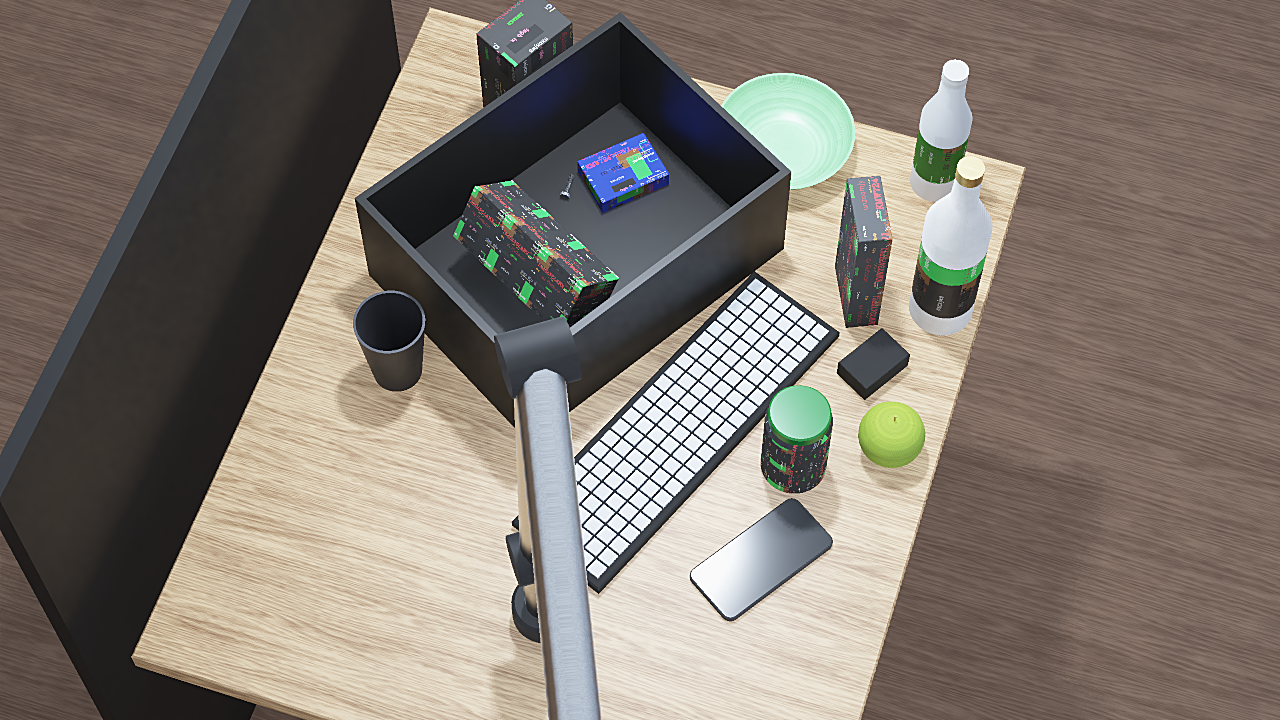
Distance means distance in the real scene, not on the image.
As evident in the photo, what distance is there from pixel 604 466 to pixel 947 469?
100.6cm

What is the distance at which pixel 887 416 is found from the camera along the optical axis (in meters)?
2.746

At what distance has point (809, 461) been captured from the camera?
2702 millimetres

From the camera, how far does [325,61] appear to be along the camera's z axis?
2951mm

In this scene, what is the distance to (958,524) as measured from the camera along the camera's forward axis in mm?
3601

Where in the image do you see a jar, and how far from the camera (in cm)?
(796, 439), 266.1 cm

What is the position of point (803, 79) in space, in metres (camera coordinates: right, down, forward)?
(0.202, -0.347, 3.004)

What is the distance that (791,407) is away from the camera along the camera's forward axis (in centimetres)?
267.9

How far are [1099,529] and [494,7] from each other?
1.330m

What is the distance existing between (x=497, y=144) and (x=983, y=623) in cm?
111.9

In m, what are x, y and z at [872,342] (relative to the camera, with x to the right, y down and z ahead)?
(0.271, -0.020, 2.839)

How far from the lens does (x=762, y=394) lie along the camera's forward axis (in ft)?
9.248

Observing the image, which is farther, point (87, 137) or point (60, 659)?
point (87, 137)

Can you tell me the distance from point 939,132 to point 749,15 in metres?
1.258

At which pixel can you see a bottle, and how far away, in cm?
(942, 135), 284.5 cm

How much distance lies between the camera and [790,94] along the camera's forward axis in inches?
118.75

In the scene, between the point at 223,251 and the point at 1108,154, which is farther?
the point at 1108,154

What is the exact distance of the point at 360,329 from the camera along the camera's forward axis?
277.7 centimetres
